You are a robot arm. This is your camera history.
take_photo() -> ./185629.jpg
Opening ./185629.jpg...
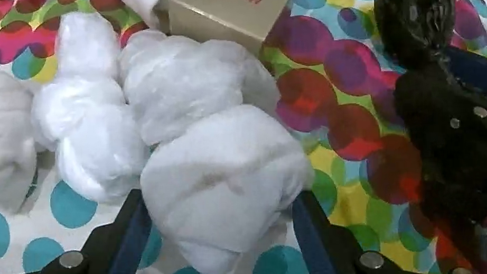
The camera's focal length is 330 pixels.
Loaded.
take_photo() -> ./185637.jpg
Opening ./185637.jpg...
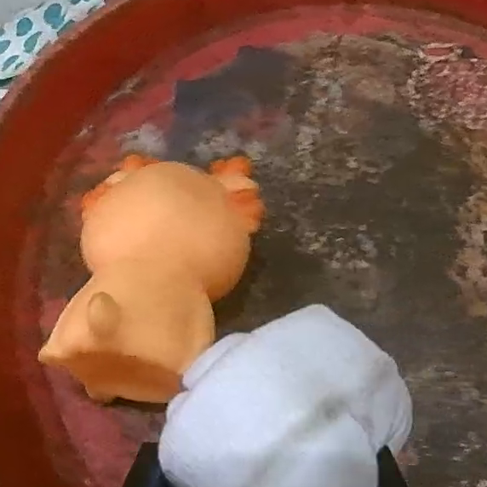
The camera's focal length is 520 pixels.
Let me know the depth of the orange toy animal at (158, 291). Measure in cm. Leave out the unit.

13.8

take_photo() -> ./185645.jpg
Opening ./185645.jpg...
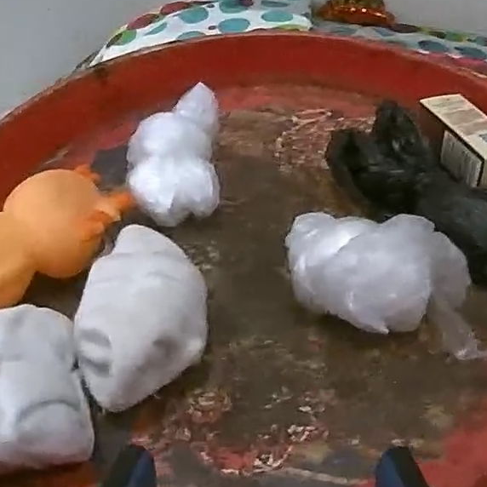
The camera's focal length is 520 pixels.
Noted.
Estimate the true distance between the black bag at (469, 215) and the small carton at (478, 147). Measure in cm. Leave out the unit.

5.6

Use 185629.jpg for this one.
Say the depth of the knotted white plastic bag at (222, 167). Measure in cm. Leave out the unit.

9.9

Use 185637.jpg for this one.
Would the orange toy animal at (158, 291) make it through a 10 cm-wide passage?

Yes.

